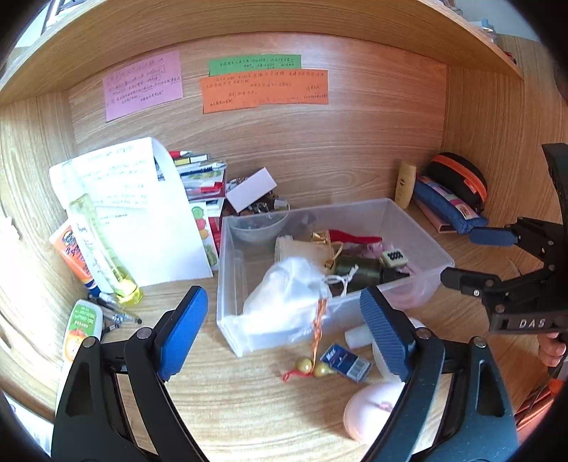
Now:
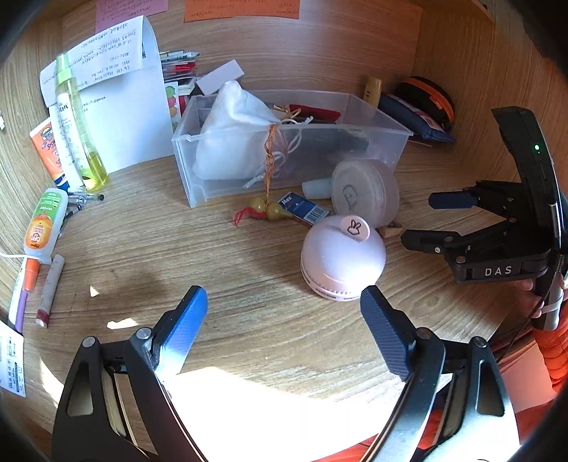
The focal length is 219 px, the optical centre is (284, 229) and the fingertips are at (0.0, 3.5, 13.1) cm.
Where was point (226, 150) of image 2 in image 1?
[273, 322]
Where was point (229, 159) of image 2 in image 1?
[274, 323]
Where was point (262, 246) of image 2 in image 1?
[309, 400]
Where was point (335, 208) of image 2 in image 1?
[374, 358]
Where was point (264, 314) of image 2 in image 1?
[311, 456]
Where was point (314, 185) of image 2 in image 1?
[356, 334]
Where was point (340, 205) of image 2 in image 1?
[380, 361]
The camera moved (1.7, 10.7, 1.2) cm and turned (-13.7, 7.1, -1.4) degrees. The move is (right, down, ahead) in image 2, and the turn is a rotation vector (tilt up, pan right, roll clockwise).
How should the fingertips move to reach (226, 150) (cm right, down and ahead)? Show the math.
In image 1: (273, 322)
Lens distortion: too large to triangulate
Depth ≈ 17.9 cm
Right of the camera ≈ -5.1 cm
Down from the camera ≈ -7.0 cm
From the fingertips = (right, down, depth) − fingertips = (-5.1, -7.0, 17.9) − (0.0, 3.5, 13.1) = (-5.1, -10.5, 4.8) cm
Would the fingertips close on that exact spot? no
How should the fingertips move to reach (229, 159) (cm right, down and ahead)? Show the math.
In image 1: (274, 323)
Lens distortion: too large to triangulate
Depth ≈ 18.7 cm
Right of the camera ≈ -5.0 cm
Down from the camera ≈ -6.4 cm
From the fingertips = (right, down, depth) − fingertips = (-5.0, -6.4, 18.7) − (0.0, 3.5, 13.1) = (-5.0, -9.9, 5.6) cm
Would the fingertips close on that exact spot? no
